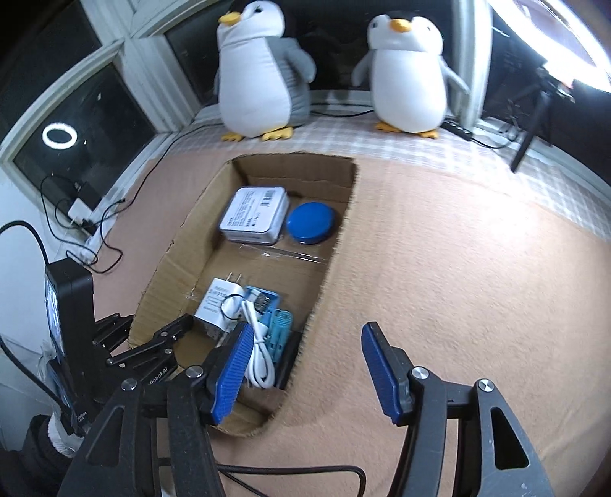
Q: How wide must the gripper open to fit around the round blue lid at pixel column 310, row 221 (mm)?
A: 50mm
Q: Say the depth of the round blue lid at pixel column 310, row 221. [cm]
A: 24.4cm
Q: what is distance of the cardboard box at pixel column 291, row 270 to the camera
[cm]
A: 24.3cm
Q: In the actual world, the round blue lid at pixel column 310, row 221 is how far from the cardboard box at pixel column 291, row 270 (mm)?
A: 54mm
